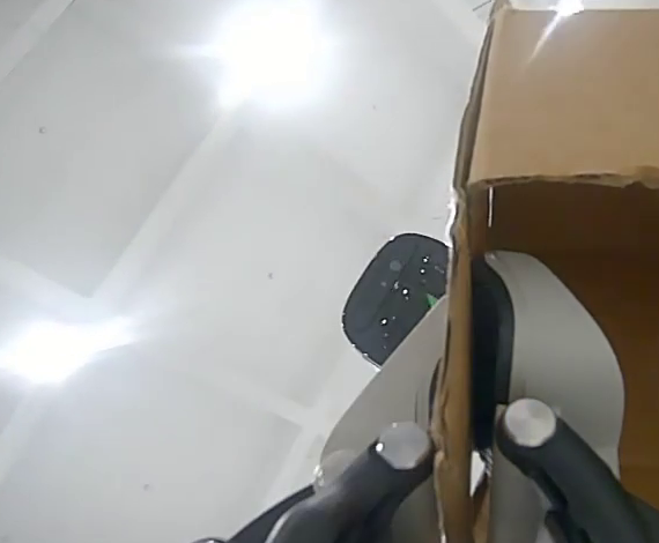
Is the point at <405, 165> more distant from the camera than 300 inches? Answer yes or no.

no

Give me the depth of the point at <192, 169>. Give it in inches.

Looks like 158.1 inches.

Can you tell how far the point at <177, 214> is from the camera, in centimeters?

Depth: 403.2 centimeters.

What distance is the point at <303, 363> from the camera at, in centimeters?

The camera is 417.7 centimeters from the point at <303, 363>.

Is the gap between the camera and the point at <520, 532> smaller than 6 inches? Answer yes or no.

yes

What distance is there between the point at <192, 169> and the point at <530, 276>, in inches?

160.4 inches

